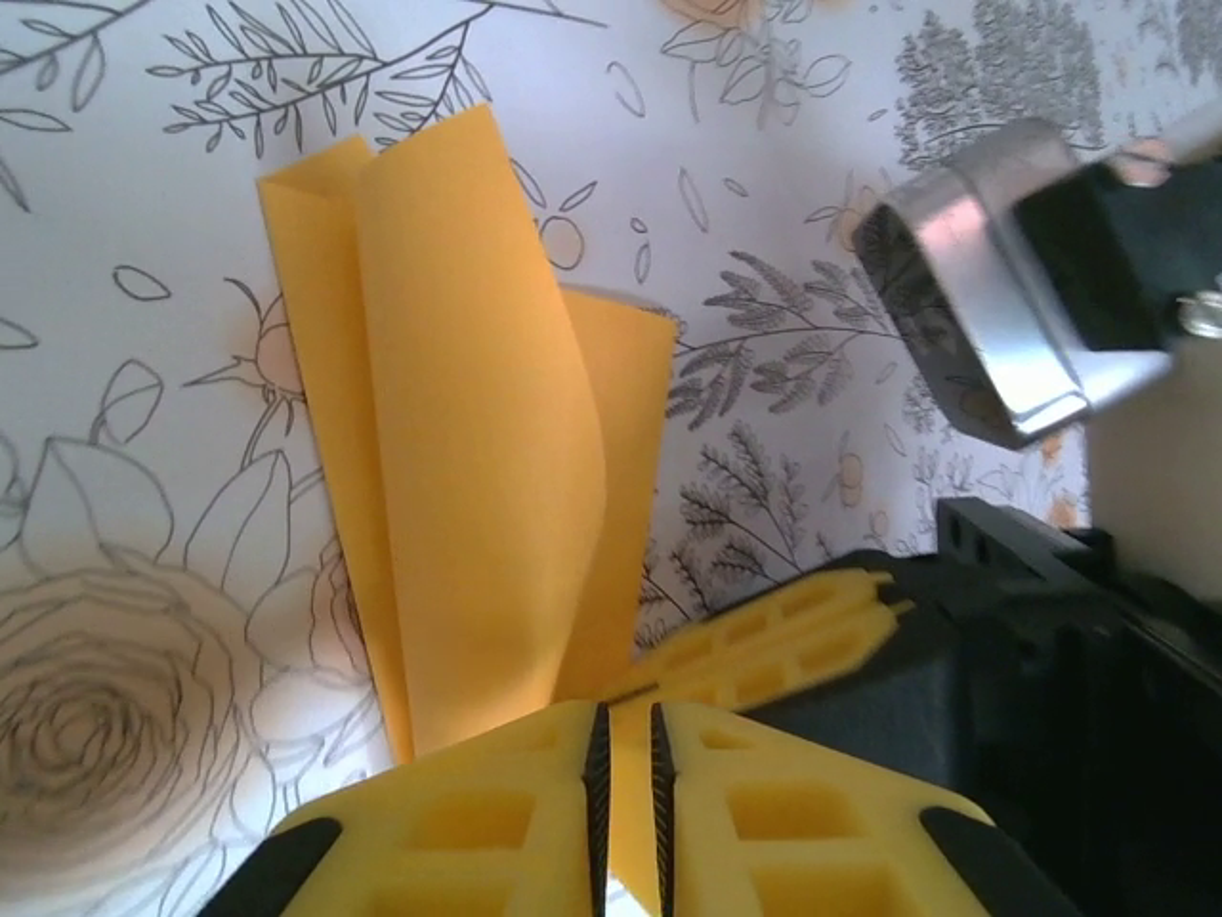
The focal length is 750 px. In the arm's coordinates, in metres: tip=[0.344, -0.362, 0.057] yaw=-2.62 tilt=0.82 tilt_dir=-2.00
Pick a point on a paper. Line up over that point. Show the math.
Paper: pixel (537, 409)
Going straight down, the gripper lands at: (508, 680)
Error right in the image ≈ 0.007 m
Error up in the image ≈ 0.042 m
Image right, in the arm's axes = (cos(yaw), sin(yaw)) = (cos(-2.62), sin(-2.62)) = (-0.867, -0.498)
Image up, in the arm's axes = (-sin(yaw), cos(yaw)) = (0.498, -0.867)
Move = error right × image right + error up × image up = 0.007 × (-0.867, -0.498) + 0.042 × (0.498, -0.867) = (0.015, -0.040) m
New position = tip + move = (0.344, -0.362) + (0.015, -0.040) = (0.359, -0.402) m
Length of the move = √(0.015² + (-0.040)²) = 0.043 m
Lined up before the move (within 0.02 m)? 0.043 ≥ 0.02, so no
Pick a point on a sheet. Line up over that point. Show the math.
Sheet: pixel (707, 144)
Going straight down, the gripper lands at: (508, 680)
Error right in the image ≈ 0.053 m
Error up in the image ≈ 0.098 m
Image right, in the arm's axes = (cos(yaw), sin(yaw)) = (cos(-2.62), sin(-2.62)) = (-0.867, -0.498)
Image up, in the arm's axes = (-sin(yaw), cos(yaw)) = (0.498, -0.867)
Move = error right × image right + error up × image up = 0.053 × (-0.867, -0.498) + 0.098 × (0.498, -0.867) = (0.003, -0.111) m
New position = tip + move = (0.344, -0.362) + (0.003, -0.111) = (0.347, -0.473) m
Length of the move = √(0.003² + (-0.111)²) = 0.111 m
Lined up before the move (within 0.02 m)? 0.111 ≥ 0.02, so no
